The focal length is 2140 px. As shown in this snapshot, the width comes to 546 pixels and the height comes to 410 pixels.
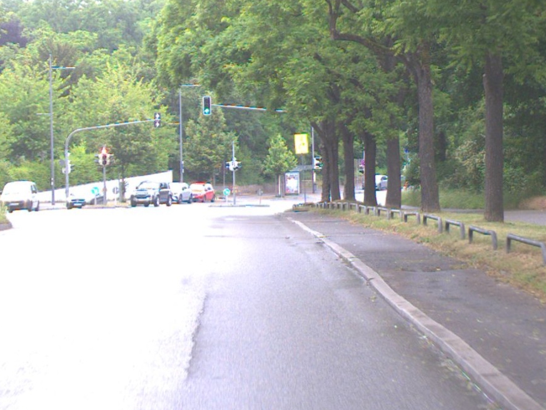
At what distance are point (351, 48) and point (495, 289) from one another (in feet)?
126

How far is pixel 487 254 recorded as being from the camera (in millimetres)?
27634

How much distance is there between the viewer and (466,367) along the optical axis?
1421 centimetres

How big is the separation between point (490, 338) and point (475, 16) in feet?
39.0

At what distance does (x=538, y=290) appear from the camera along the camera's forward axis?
21182 mm

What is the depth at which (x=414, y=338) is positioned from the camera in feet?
53.6

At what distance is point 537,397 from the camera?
11.9 meters

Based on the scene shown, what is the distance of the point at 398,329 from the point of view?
681 inches

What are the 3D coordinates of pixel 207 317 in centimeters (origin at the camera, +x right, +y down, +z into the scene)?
(-56, 96, 1845)

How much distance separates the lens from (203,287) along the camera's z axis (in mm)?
22095

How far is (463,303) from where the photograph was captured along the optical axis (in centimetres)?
2002

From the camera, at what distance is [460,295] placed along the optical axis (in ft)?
69.2

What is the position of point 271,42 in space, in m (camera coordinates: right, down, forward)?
(-0.02, -4.41, 58.49)

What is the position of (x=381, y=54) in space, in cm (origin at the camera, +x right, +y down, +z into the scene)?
(306, -422, 6054)
